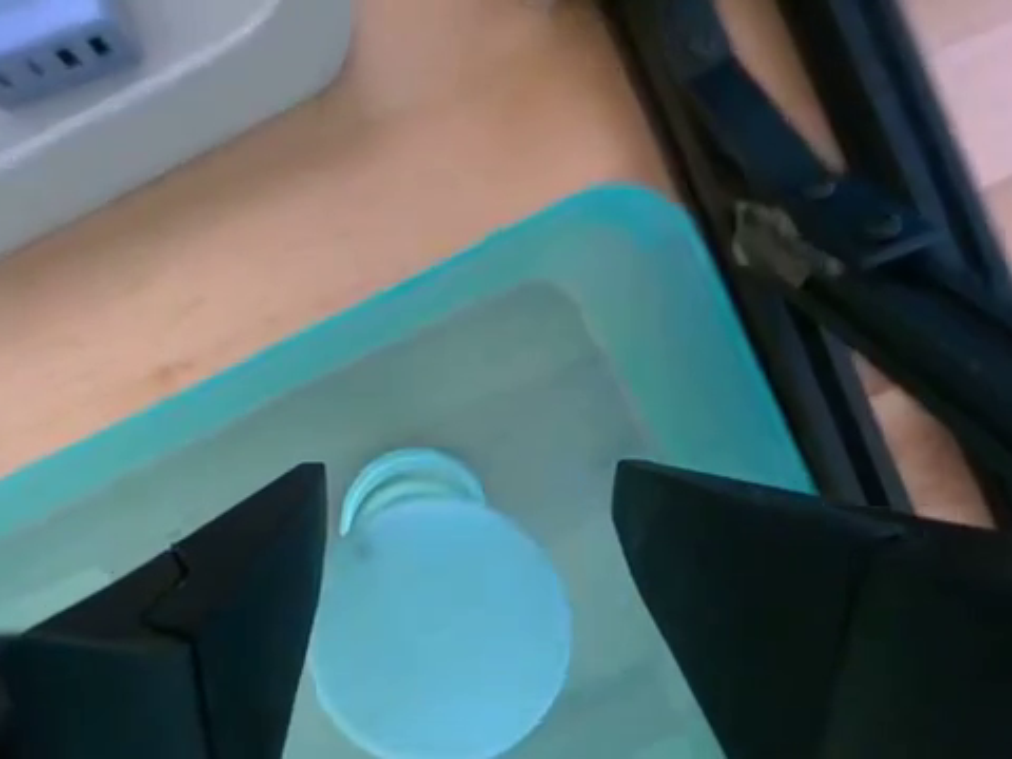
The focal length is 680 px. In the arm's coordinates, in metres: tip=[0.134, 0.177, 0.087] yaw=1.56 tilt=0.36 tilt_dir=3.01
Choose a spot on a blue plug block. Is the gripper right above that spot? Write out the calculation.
Blue plug block: pixel (30, 45)
Where the gripper would land: (481, 494)
Error right in the image: about -0.109 m
Error up in the image: about 0.106 m
Image right, in the arm's axes = (cos(yaw), sin(yaw)) = (cos(1.56), sin(1.56)) = (0.011, 1.000)
Image up, in the arm's axes = (-sin(yaw), cos(yaw)) = (-1.000, 0.011)
Move = error right * image right + error up * image up = -0.109 * (0.011, 1.000) + 0.106 * (-1.000, 0.011) = (-0.107, -0.108) m
Goal = tip + move = (0.134, 0.177) + (-0.107, -0.108) = (0.027, 0.069) m
Distance to move = sqrt((-0.107)^2 + (-0.108)^2) = 0.152 m
Lined up (within 0.02 m)? 0.152 >= 0.02, so no
